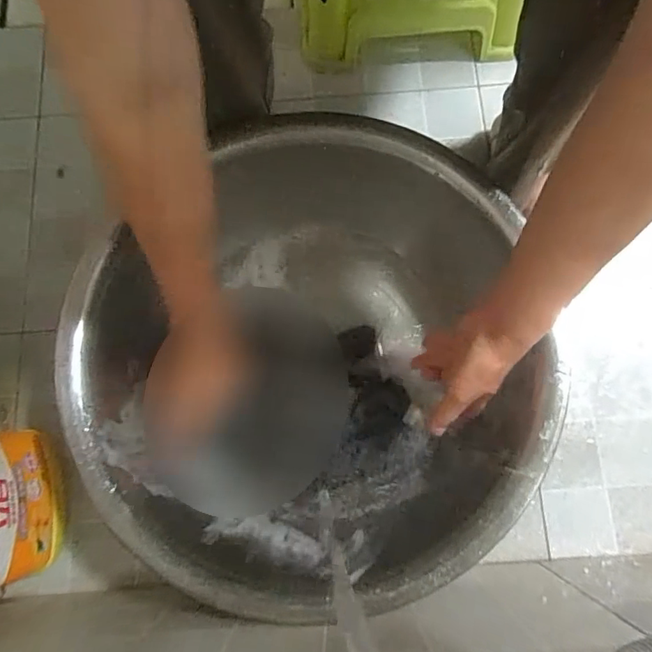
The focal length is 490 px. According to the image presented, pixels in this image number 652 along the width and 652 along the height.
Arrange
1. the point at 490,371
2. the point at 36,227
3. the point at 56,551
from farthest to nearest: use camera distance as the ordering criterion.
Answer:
the point at 36,227, the point at 56,551, the point at 490,371

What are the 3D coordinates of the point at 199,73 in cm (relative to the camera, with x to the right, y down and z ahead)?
(-8.8, -17.7, 34.4)

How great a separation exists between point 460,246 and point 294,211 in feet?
0.670

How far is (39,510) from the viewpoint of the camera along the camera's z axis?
505 millimetres

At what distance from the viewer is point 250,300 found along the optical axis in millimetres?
590

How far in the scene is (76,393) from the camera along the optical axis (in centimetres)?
45.2

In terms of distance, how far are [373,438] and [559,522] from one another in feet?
0.736

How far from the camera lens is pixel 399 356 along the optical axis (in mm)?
583

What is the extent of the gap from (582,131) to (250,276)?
0.386 metres

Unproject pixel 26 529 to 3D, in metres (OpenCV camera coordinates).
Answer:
(-0.286, 0.194, 0.484)

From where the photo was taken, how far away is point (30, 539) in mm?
492

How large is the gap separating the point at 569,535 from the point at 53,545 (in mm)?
550

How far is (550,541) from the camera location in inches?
21.27

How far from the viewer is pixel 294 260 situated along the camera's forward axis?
607mm

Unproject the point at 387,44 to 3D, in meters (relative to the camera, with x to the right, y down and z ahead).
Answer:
(0.082, -0.375, 0.649)

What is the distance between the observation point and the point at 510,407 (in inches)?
18.60

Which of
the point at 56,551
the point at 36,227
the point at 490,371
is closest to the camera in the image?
the point at 490,371

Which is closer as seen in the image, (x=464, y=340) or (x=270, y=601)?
(x=270, y=601)

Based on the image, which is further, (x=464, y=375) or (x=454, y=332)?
(x=454, y=332)

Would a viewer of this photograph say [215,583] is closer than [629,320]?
Yes

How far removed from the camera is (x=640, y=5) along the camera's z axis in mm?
265

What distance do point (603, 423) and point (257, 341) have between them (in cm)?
41.0

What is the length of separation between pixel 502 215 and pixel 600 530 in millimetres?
365
